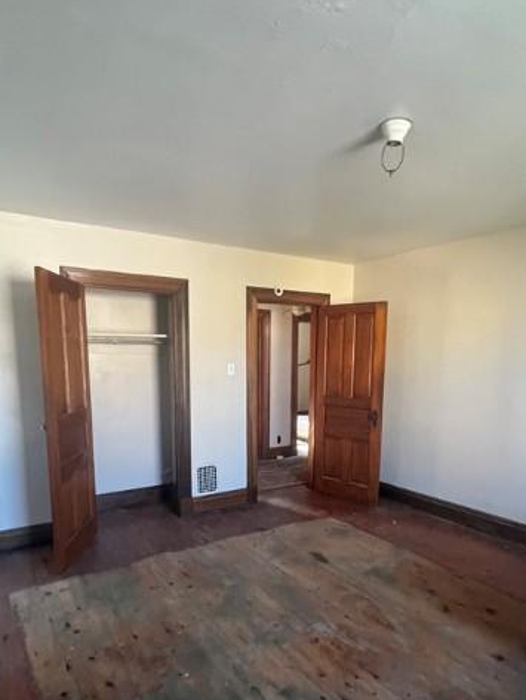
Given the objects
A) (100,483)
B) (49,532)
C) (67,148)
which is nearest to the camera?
(67,148)

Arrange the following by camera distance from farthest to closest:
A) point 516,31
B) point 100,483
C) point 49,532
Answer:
1. point 100,483
2. point 49,532
3. point 516,31

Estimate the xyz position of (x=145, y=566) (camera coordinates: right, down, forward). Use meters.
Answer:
(-0.84, 1.56, 2.97)

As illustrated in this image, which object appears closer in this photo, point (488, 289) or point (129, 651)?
point (129, 651)

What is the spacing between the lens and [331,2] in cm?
148

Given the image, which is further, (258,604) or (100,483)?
(100,483)

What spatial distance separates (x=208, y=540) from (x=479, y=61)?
3276mm

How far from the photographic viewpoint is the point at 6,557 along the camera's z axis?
3.12 meters

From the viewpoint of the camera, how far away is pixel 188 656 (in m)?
1.99

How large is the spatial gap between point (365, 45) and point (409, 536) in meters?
3.28

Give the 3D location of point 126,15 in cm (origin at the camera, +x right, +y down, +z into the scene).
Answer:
(-40, -95, 154)

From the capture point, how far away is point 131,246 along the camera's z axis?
3972 millimetres

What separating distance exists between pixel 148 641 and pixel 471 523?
294 centimetres

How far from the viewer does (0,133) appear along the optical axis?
7.53 feet

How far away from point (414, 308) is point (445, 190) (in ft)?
5.78

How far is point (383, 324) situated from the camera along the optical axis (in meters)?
4.37

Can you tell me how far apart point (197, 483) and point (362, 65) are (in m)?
3.42

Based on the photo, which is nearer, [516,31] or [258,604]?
[516,31]

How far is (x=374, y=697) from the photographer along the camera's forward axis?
1.71 m

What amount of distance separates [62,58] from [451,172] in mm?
1933

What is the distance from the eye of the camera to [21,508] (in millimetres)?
3330

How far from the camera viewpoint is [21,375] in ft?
11.2

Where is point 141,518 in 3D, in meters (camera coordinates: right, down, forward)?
(-1.13, 1.60, 3.95)
